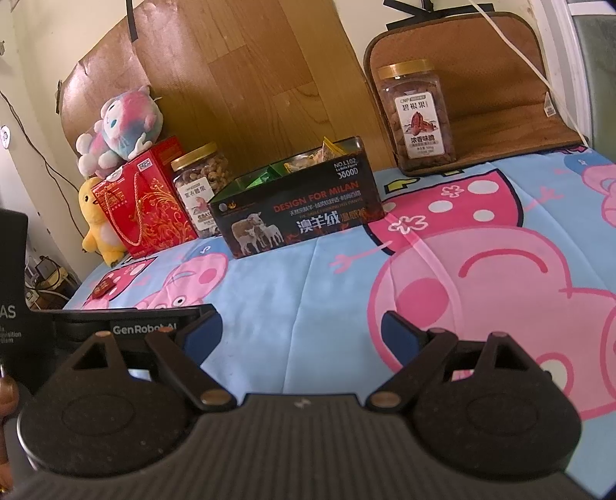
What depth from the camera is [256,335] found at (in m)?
0.24

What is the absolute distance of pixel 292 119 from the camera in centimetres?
50.9

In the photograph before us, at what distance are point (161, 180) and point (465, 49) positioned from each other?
1.957ft

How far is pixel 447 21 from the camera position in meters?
0.33

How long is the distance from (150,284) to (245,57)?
1.436ft

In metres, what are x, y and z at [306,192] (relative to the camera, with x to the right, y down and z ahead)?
(0.006, -0.060, 0.316)

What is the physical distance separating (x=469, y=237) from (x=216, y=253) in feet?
1.11

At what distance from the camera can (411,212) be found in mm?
308

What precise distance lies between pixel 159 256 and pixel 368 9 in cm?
60.4

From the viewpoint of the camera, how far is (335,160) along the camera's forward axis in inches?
11.59

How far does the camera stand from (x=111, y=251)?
599 millimetres

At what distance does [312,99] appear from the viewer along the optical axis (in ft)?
1.58

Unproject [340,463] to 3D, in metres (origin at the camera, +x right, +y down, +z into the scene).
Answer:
(0.007, 0.037, 0.038)

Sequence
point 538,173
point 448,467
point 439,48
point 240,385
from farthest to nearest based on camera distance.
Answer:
point 439,48
point 538,173
point 240,385
point 448,467

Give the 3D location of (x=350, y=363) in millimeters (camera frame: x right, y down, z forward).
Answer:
(33, 80, 181)

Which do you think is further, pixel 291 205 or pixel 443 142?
pixel 443 142

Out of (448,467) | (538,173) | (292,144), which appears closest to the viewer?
(448,467)

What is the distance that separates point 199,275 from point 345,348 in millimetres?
253

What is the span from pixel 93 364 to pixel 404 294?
20.5cm

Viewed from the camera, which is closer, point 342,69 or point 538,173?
point 538,173

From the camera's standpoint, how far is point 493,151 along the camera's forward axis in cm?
34.3

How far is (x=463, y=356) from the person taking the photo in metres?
0.08
